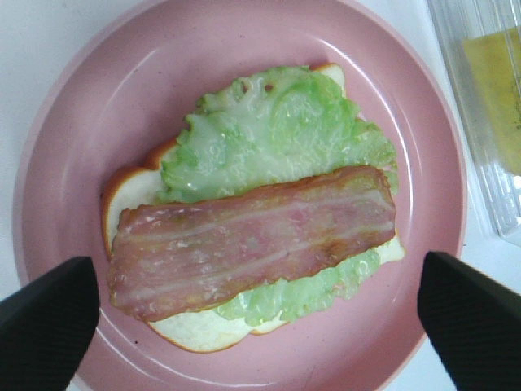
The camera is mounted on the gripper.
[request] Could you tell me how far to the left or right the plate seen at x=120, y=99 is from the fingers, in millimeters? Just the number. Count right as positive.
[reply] -58
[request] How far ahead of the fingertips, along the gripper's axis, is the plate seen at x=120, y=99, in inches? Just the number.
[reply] 2.8
